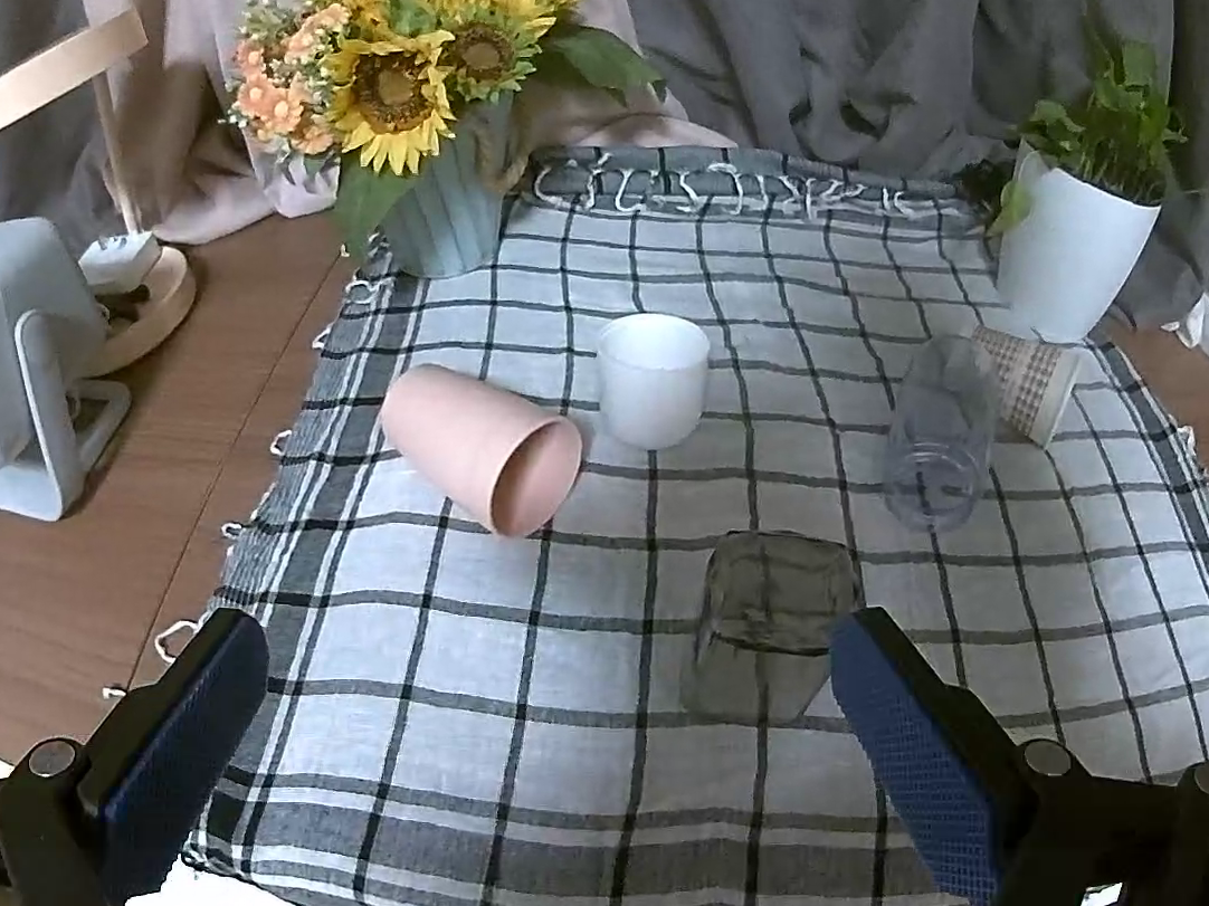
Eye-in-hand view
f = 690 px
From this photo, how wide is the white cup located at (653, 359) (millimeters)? ~62 mm
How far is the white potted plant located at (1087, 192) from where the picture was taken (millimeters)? ~376 mm
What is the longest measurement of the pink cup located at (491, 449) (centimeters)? ~12 cm
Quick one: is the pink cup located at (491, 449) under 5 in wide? yes
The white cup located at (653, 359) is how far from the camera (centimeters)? ~41 cm
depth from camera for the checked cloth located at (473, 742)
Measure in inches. ~12 in
